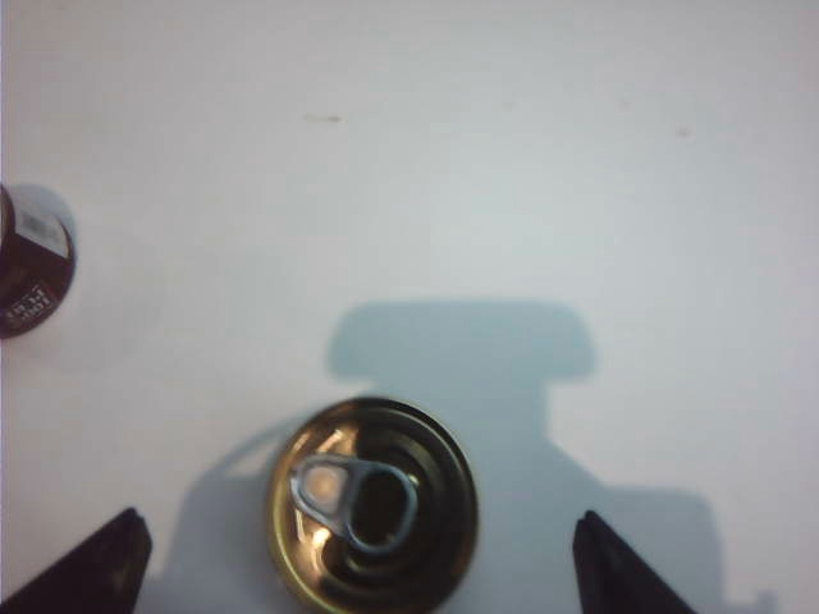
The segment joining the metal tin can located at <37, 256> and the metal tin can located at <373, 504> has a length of 0.142 m.
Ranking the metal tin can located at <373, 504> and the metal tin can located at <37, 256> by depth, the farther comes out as the metal tin can located at <37, 256>.
